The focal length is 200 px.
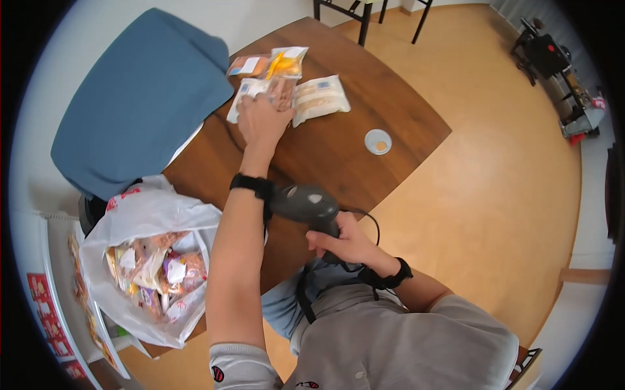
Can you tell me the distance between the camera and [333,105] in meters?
0.39

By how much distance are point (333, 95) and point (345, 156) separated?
0.14 metres

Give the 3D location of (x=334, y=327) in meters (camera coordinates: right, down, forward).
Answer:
(0.035, 0.247, 0.306)

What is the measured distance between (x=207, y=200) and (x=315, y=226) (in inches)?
10.21

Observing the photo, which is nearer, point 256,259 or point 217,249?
point 217,249

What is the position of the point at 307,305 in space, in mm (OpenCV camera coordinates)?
(-18, 245, 385)

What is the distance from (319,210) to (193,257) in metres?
0.30

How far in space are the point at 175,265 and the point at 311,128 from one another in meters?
0.43

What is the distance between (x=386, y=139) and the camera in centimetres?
40.5

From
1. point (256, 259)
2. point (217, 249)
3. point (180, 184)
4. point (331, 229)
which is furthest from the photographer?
point (180, 184)

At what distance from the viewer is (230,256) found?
0.24 m

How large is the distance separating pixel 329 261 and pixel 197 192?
32.9 cm

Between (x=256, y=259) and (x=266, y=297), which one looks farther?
(x=266, y=297)

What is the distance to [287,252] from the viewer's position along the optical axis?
39.4 centimetres

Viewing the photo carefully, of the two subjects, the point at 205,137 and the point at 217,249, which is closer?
the point at 217,249

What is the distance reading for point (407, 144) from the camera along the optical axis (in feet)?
1.33

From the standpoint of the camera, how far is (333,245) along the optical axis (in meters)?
0.30

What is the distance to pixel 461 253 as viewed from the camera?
1.08 meters

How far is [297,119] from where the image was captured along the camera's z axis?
0.41 m

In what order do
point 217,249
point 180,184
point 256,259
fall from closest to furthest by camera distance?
point 217,249 → point 256,259 → point 180,184

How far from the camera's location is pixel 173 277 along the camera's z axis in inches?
12.57

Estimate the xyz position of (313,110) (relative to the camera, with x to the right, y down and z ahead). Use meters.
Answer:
(-0.005, -0.174, 0.395)

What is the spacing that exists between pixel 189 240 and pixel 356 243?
1.179ft
